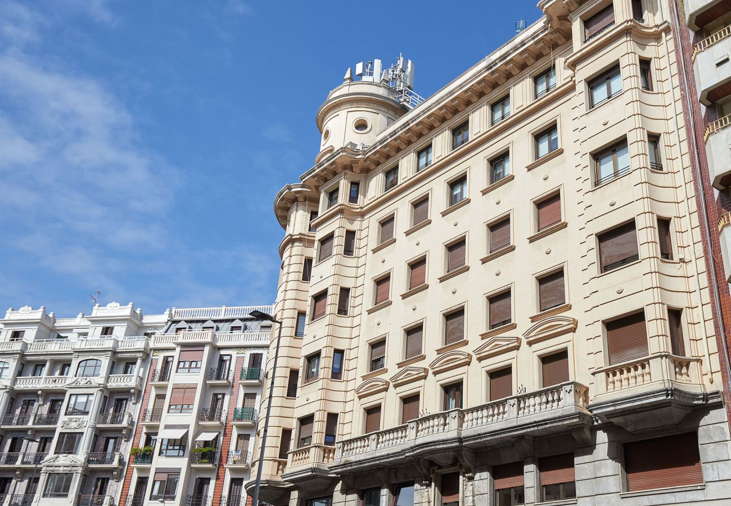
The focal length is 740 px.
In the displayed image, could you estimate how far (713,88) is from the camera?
24.8 metres

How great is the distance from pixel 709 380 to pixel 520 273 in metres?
8.95

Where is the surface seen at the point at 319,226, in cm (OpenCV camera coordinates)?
(-259, -151, 4159)

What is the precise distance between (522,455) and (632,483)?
4.25m

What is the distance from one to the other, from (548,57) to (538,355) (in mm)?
13937

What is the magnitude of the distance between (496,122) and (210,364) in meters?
35.1

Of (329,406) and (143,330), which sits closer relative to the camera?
(329,406)

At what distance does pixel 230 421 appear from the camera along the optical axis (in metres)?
55.9

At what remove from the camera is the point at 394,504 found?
2948 centimetres

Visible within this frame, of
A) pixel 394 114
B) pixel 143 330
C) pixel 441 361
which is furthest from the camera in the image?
pixel 143 330

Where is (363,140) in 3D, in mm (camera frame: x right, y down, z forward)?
(-117, -6709, 43750)

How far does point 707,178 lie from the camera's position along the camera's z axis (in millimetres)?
24094

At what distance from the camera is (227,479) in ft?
174

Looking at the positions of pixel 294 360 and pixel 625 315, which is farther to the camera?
pixel 294 360

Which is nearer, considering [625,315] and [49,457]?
[625,315]

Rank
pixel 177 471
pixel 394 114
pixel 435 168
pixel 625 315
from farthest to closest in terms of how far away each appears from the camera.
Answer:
pixel 177 471, pixel 394 114, pixel 435 168, pixel 625 315

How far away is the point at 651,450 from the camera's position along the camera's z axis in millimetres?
21750

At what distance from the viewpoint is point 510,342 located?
27.7 metres

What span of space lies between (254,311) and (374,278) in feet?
25.3

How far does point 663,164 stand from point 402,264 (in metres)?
13.5

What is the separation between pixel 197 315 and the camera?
231 ft

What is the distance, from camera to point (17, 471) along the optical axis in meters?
61.7

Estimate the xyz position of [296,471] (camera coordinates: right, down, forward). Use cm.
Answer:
(-311, 978, 3291)
